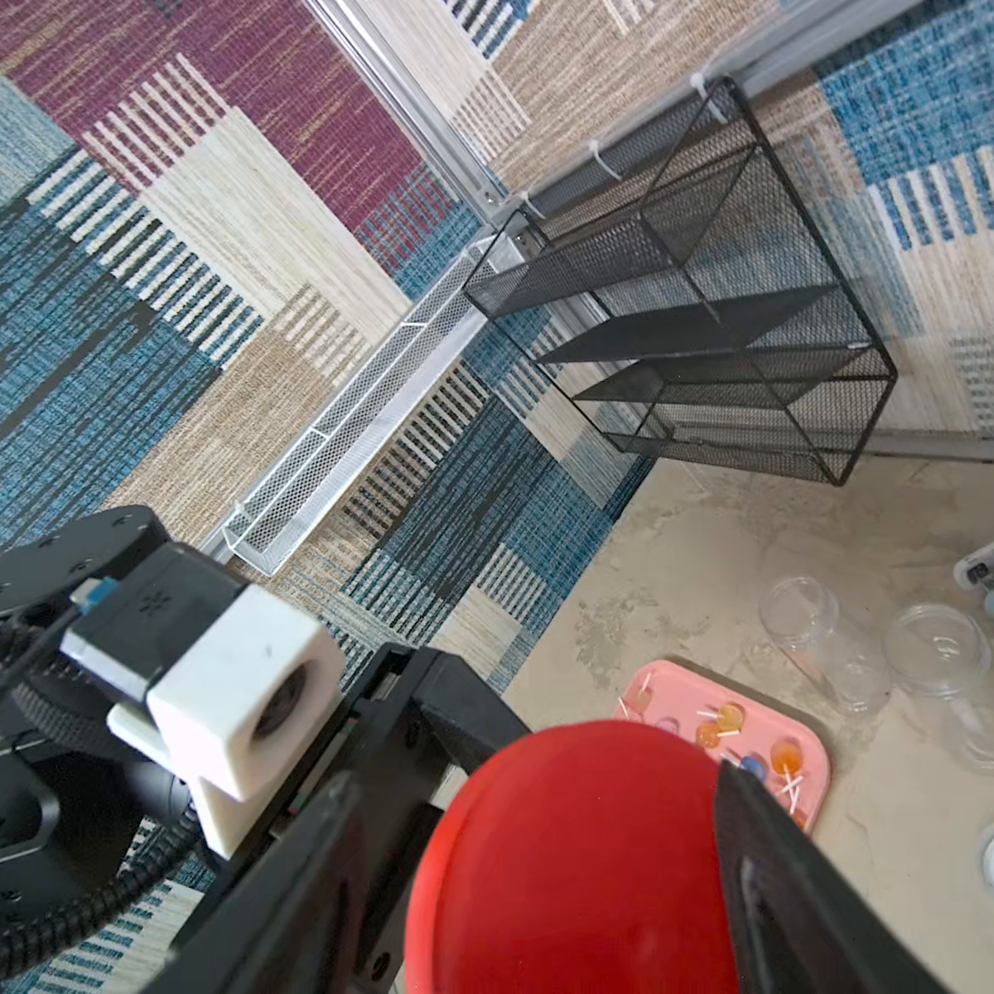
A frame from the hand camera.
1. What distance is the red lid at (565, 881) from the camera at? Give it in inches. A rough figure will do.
It's about 3 in away.
